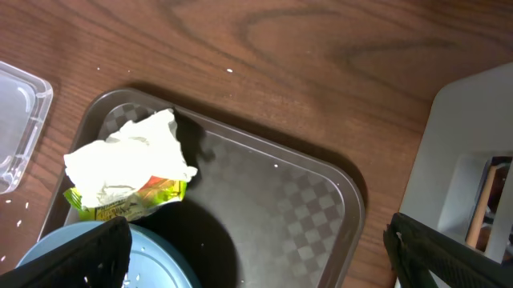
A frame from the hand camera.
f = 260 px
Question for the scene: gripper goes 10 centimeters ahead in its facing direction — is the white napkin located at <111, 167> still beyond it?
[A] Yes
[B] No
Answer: A
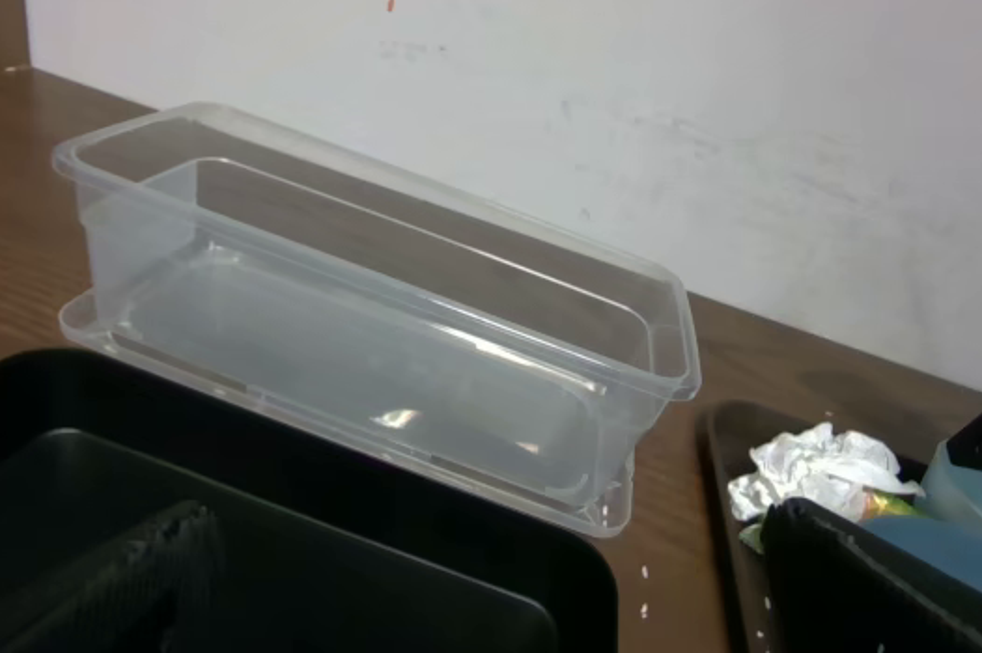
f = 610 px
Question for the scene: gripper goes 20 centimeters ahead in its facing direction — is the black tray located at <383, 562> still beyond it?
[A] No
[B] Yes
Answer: A
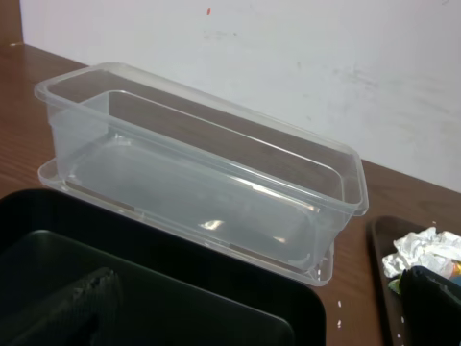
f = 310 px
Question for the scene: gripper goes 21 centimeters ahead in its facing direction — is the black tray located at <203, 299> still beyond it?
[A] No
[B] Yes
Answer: A
